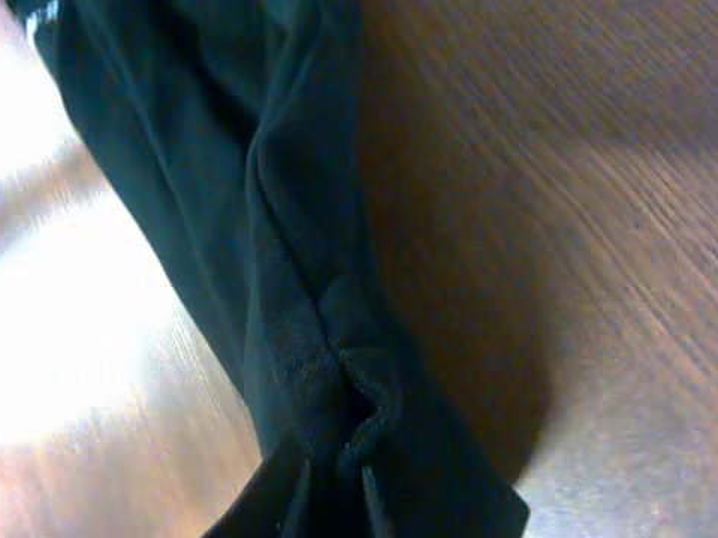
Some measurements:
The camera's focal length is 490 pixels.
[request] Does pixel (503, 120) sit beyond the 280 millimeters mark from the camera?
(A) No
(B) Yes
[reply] A
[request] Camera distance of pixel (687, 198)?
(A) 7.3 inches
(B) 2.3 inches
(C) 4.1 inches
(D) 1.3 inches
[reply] A
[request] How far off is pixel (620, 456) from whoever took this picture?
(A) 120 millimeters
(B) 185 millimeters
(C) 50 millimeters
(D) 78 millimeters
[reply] B
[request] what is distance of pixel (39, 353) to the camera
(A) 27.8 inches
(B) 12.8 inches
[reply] B
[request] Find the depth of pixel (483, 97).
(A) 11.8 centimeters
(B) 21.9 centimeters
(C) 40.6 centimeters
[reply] B
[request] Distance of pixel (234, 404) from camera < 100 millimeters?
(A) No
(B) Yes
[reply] A
